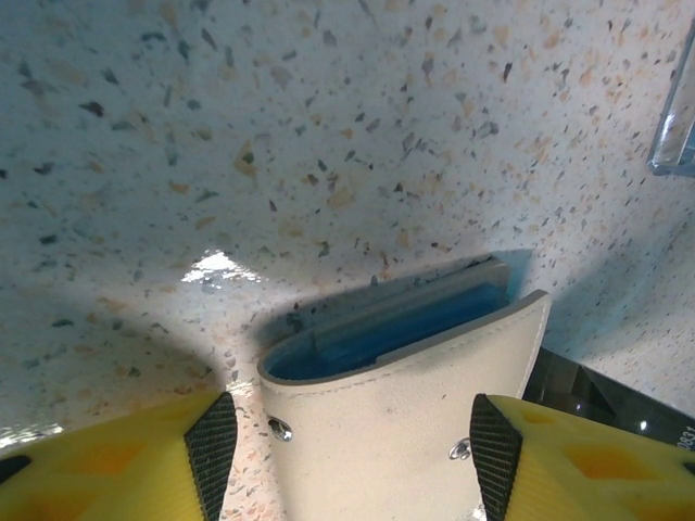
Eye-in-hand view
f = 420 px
In meters, what are the coordinates of the metal snap stud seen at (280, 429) in a camera-aligned frame (x forward, y right, z up) whose origin is the gripper's fingertip point? (0.001, -0.016, -0.004)
